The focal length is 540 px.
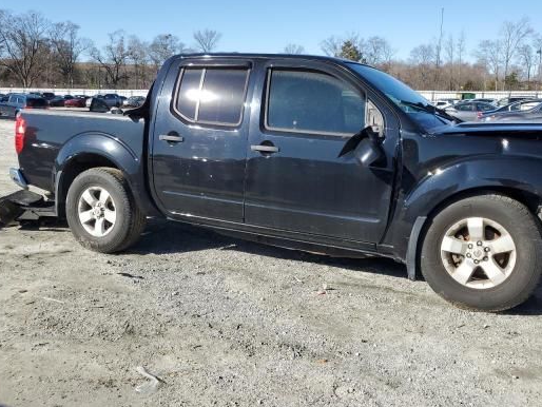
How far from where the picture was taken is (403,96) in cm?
462

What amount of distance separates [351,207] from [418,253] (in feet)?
2.01

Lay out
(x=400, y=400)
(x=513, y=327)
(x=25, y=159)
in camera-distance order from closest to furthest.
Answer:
(x=400, y=400)
(x=513, y=327)
(x=25, y=159)

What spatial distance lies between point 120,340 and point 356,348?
1.50 metres

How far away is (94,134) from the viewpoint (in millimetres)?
5267

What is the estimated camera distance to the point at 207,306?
13.3 feet

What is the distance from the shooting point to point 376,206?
4.10 m

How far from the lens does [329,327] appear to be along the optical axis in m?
3.68

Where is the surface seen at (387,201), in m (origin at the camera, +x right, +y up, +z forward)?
(0.88, 0.01, 4.07)

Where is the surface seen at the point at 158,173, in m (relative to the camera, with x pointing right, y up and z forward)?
(-1.02, 0.27, 4.98)

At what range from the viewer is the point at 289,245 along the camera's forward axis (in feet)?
15.1

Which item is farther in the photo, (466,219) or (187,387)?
(466,219)

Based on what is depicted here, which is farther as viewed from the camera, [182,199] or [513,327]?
[182,199]

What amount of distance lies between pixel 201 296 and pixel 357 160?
1.60 m

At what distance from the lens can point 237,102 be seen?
4.68 metres

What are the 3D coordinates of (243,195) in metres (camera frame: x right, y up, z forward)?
(-0.24, 0.07, 4.61)

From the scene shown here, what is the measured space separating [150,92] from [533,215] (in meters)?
3.45

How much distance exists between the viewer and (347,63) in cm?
444

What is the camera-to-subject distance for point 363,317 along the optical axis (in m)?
3.84

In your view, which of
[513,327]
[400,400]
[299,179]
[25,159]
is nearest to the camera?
[400,400]

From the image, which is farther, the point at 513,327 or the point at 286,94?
the point at 286,94

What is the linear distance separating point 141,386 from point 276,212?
6.39 ft

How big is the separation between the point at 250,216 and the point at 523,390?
8.19ft
